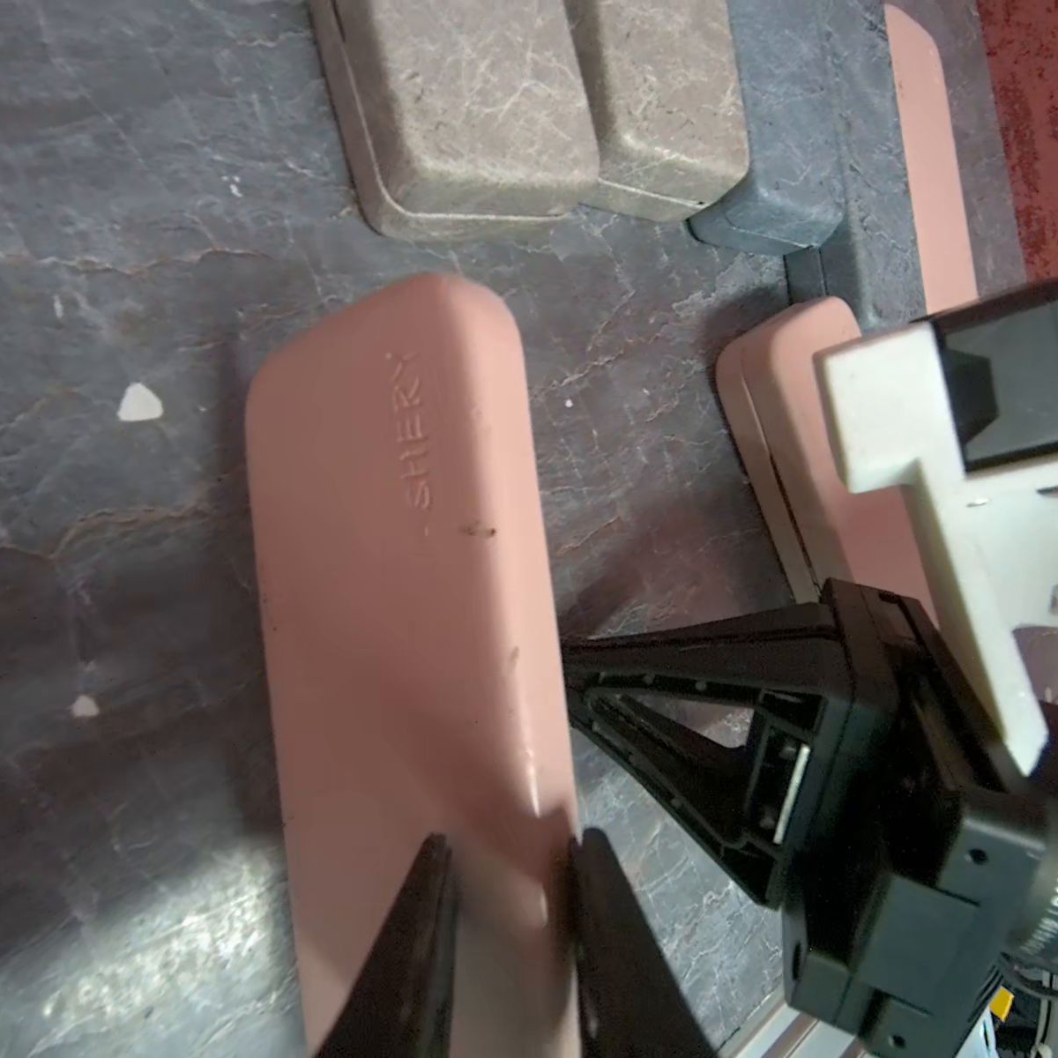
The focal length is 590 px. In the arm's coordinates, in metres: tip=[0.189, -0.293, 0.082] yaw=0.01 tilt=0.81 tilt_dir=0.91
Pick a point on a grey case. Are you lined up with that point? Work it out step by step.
Grey case: at (453, 78)
Spot straight below the gripper: (513, 861)
Gap right in the picture ≈ 0.007 m, ignoring height (the point only appears left of the landing spot because of the viewpoint)
Gap up in the picture ≈ 0.162 m
Picture right, in the arm's axes = (cos(yaw), sin(yaw)) = (cos(0.01), sin(0.01)) = (1.000, 0.010)
Picture up, in the arm's axes = (-sin(yaw), cos(yaw)) = (-0.010, 1.000)
Move = gap right × picture right + gap up × picture up = 0.007 × (1.000, 0.010) + 0.162 × (-0.010, 1.000) = (0.005, 0.162) m
Goal = tip + move = (0.189, -0.293) + (0.005, 0.162) = (0.194, -0.131) m
Distance to move = √(0.005² + 0.162²) = 0.162 m
Lined up (within 0.02 m)? 0.162 ≥ 0.02, so no
